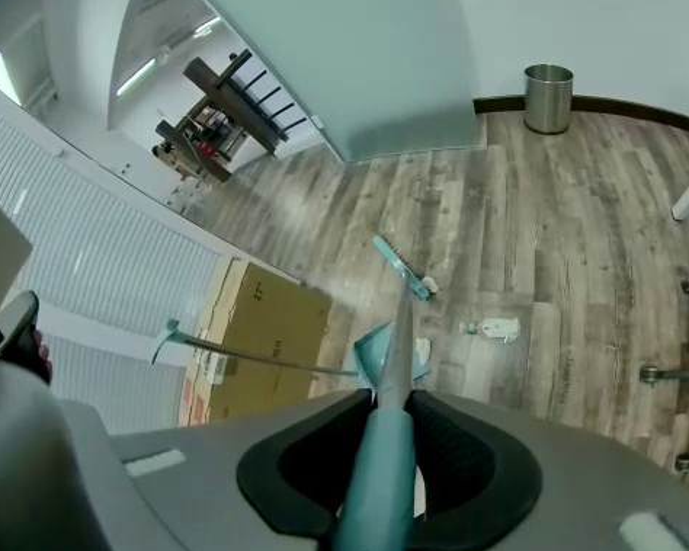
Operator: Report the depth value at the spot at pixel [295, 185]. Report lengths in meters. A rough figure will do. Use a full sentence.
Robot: The distance from the camera to the spot at pixel [295, 185] is 1.72 m.
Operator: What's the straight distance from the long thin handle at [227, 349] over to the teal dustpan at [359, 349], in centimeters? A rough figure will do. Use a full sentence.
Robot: The teal dustpan at [359, 349] lies at a distance from the long thin handle at [227, 349] of about 52 cm.
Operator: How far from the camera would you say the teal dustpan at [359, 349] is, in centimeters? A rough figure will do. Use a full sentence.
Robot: The camera sees the teal dustpan at [359, 349] at a depth of 82 cm.
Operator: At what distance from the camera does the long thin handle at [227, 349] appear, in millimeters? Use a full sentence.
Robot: The distance between the lens and the long thin handle at [227, 349] is 414 mm.
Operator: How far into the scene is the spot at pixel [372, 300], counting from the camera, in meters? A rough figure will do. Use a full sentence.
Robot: From where the picture was taken, the spot at pixel [372, 300] is about 0.92 m away.
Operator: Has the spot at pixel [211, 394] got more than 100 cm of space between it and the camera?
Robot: No
